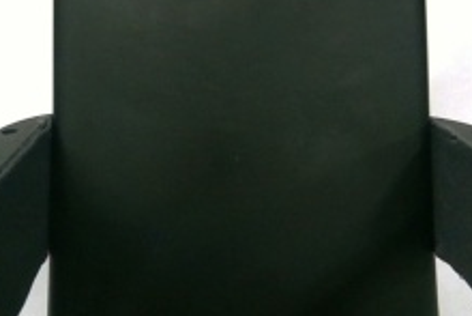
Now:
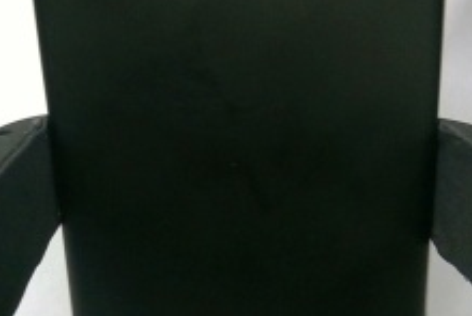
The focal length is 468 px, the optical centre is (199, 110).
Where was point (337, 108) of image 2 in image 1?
moved
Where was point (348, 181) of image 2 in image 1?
moved
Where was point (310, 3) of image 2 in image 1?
moved
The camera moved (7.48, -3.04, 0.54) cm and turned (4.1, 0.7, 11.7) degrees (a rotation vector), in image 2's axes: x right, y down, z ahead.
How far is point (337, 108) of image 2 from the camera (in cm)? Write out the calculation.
Same point in image 1: it moved, so can't triangulate
Depth by eye: about 8.5 cm
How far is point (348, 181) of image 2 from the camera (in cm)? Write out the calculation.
Same point in image 1: it moved, so can't triangulate
Depth by eye: about 8.8 cm
